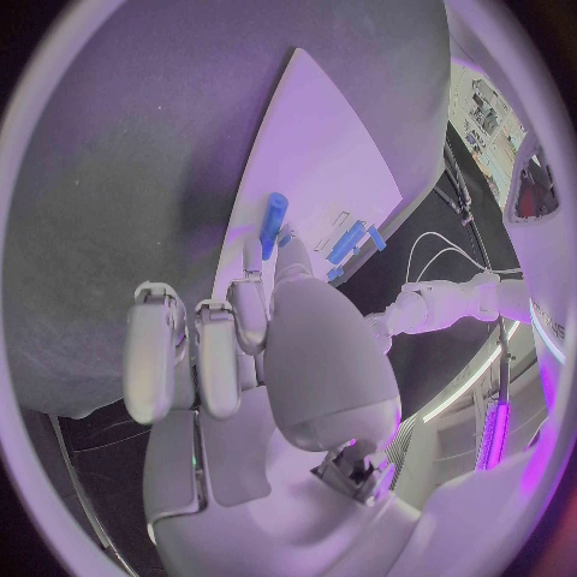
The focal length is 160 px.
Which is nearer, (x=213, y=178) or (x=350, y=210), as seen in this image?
(x=213, y=178)

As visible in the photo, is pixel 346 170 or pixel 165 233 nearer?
pixel 165 233

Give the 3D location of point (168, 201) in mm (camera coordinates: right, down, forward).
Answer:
(-59, -36, 68)

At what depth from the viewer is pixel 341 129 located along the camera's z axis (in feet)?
0.287

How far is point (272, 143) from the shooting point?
0.246ft

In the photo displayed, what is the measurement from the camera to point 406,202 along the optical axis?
35.5cm

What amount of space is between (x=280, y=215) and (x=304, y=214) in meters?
0.045

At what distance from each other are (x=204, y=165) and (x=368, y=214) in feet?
0.828

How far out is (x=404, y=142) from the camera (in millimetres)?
134

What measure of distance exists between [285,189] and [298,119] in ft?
0.138

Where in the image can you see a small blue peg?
(274,224)

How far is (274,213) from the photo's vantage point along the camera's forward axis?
0.105m

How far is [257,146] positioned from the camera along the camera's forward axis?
0.073 metres

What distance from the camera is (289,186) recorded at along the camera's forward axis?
0.108 metres

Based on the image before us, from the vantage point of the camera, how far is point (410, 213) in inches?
21.74

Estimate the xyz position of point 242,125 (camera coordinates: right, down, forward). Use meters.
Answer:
(-0.019, -0.063, 0.062)

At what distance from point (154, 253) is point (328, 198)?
150 mm

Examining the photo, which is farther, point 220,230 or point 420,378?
point 420,378
